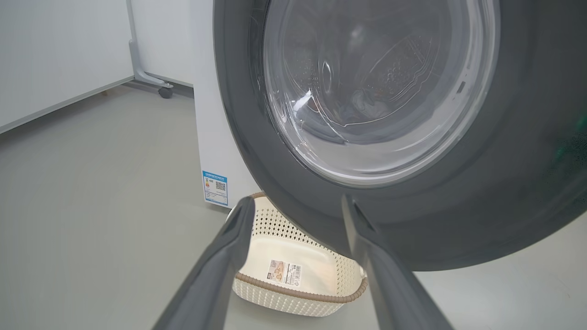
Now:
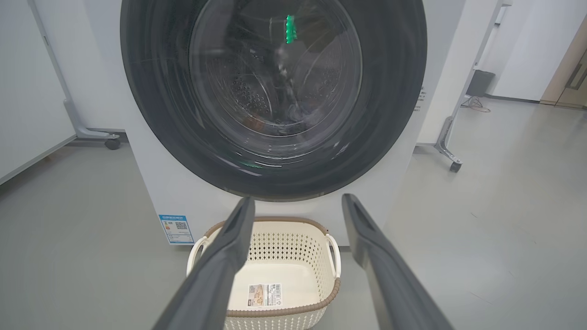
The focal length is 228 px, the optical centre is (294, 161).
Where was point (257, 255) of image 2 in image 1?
[280, 232]
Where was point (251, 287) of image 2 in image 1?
[273, 261]
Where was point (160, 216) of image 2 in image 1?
[204, 172]
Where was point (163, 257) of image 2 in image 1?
[195, 211]
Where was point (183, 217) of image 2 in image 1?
[224, 178]
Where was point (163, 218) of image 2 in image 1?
[206, 175]
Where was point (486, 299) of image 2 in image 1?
out of view
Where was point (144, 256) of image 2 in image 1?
[179, 206]
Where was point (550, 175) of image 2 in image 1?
out of view
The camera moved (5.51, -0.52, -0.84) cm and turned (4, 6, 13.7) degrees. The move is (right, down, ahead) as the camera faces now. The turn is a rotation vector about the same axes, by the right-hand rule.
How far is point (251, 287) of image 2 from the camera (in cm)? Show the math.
In image 1: (273, 261)
Lens distortion: small
Without the rotation = (273, 261) rotated by (-4, -6, -13.7) degrees = (275, 287)
Parallax in x = 275 − 251 = 24 px
Pixels from centre = 275 − 294 = -19 px
Depth = (focal length × move right − pixels from centre × move ahead) / parallax = (228 × 5.51 − (-19) × (-0.84)) / 24 = (1256.28 − 15.96) / 24 = 1240.32 / 24 = 51.7 cm
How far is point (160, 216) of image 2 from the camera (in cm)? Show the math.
In image 1: (204, 172)
Lens distortion: small
Without the rotation = (204, 172) rotated by (-4, -6, -13.7) degrees = (182, 214)
Parallax in x = 182 − 160 = 22 px
Pixels from centre = 182 − 294 = -112 px
Depth = (focal length × move right − pixels from centre × move ahead) / parallax = (228 × 5.51 − (-112) × (-0.84)) / 22 = (1256.28 − 94.08) / 22 = 1162.2 / 22 = 52.8 cm
